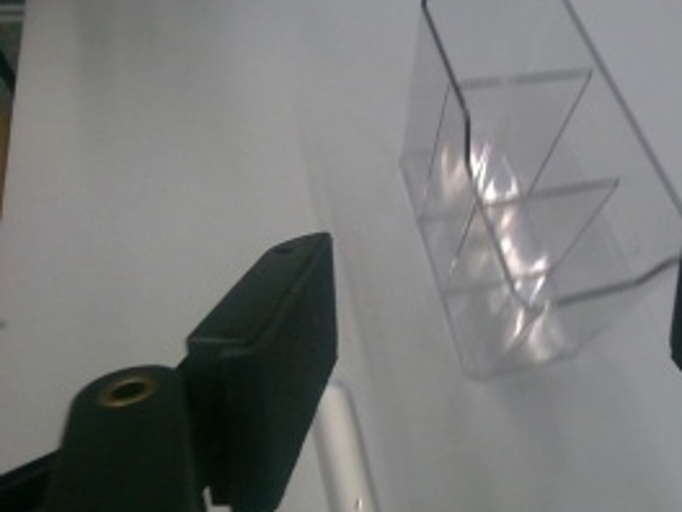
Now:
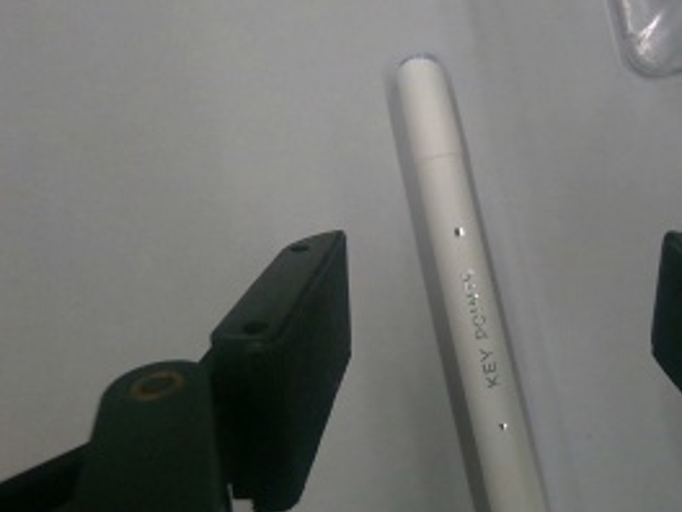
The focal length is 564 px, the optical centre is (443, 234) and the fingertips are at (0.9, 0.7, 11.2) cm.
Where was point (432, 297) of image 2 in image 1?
out of view
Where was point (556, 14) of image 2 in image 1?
[416, 343]
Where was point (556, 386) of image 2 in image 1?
out of view
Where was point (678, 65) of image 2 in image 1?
[496, 371]
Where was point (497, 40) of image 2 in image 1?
[380, 364]
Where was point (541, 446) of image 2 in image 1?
out of view
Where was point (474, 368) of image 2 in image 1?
out of view
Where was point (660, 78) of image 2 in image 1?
[486, 380]
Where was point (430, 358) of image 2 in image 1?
out of view
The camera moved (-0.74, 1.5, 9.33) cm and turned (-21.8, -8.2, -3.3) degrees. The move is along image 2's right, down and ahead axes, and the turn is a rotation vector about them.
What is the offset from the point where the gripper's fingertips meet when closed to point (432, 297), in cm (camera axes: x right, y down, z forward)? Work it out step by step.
Same point in image 1: out of view, so can't triangulate
Depth ≈ 15.0 cm
Right of the camera = (x - centre x) * depth / focal length = (432 - 443) * 15.0 / 564 = -0.3 cm
Down from the camera = (y - centre y) * depth / focal length = (297 - 234) * 15.0 / 564 = 1.7 cm
From the fingertips = (right, down, depth) - fingertips = (-0.3, 1.7, 15.0) - (0.9, 0.7, 11.2) = (-1.2, 1.0, 3.8) cm
Between the fingers? no
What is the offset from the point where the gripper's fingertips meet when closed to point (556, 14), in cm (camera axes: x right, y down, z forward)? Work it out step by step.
Same point in image 1: (416, 343)
Lens distortion: small
Without the rotation = (416, 343) rotated by (21.8, 8.2, 3.3) degrees = (498, 126)
Parallax in y = 126 - 14 = 112 px
Pixels from centre = 126 - 234 = -108 px
Depth = (focal length * move down - pixels from centre * move ahead) / parallax = (564 * 1.5 - (-108) * 9.33) / 112 = (846 - (-1007.64)) / 112 = 1853.64 / 112 = 16.6 cm
Right of the camera = (x - centre x) * depth / focal length = (556 - 443) * 16.6 / 564 = 3.3 cm
Down from the camera = (y - centre y) * depth / focal length = (14 - 234) * 16.6 / 564 = -6.5 cm
From the fingertips = (right, down, depth) - fingertips = (3.3, -6.5, 16.6) - (0.9, 0.7, 11.2) = (2.4, -7.2, 5.4) cm
Between the fingers? no
